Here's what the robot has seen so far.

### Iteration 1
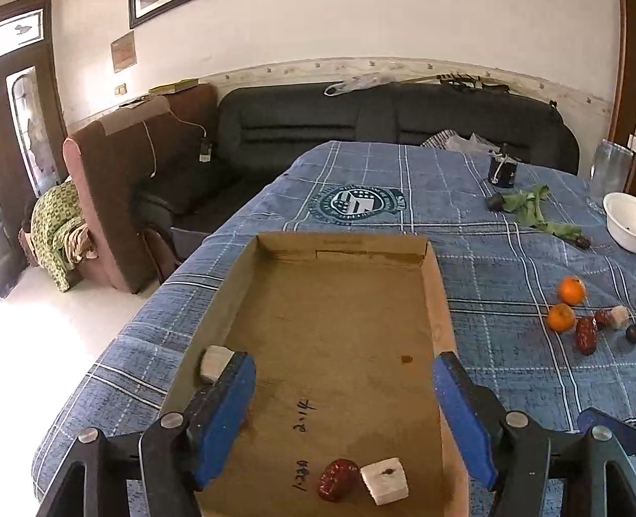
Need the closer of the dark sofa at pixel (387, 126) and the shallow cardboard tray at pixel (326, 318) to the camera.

shallow cardboard tray

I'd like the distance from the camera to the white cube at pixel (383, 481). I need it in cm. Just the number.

14.7

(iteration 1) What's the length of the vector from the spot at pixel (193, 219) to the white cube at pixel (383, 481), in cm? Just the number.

133.9


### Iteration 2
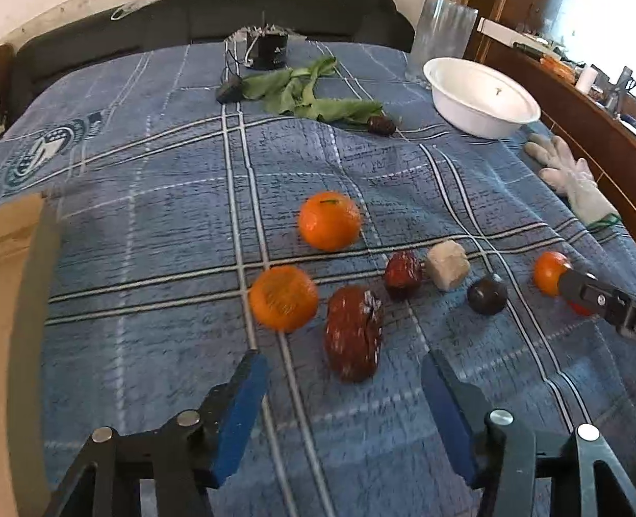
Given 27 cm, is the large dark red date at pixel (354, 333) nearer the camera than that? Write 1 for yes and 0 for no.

1

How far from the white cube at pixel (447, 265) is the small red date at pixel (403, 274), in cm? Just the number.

2.6

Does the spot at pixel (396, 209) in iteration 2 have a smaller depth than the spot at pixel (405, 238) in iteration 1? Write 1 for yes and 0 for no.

1

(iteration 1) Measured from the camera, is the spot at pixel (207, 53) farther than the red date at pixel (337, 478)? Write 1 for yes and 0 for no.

1

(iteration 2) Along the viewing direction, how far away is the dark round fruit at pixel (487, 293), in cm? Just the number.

15.9

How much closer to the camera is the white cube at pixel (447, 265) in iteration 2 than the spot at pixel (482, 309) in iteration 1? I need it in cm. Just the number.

13.5

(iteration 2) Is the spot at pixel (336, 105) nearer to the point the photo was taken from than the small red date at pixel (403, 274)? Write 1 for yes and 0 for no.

0

